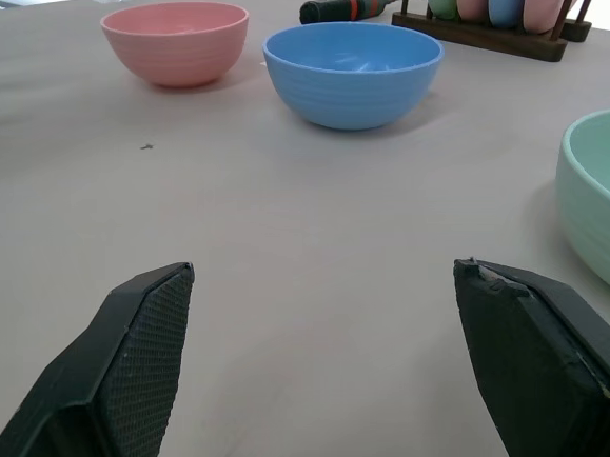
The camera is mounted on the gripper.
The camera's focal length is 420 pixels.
How far away does the spot at pixel [282, 37] sit from the point where this was shot? In inches, please.

Approx. 12.4 inches

Is the spot at pixel [148, 422] at less than 2 inches from the camera?

No

Please identify which of the spot at pixel [161, 91] and the spot at pixel [303, 426] is nearest the camera.

The spot at pixel [303, 426]

Checking: how far is the spot at pixel [284, 148] from my camera right now? In inches, please.

Approx. 11.8 inches

Please report the distance between the lens and the spot at pixel [276, 123]. In inches, please.

Approx. 13.0 inches

What is the true 3D distance from the spot at pixel [282, 37] to the spot at pixel [284, 148]? In inches, please.

Approx. 3.5 inches

Give me the direct distance from the spot at pixel [276, 123] to the spot at pixel [303, 426]. In inches, please.

Approx. 9.7 inches

What's the camera's distance to the spot at pixel [325, 230]? In inches, please.

Approx. 9.0 inches

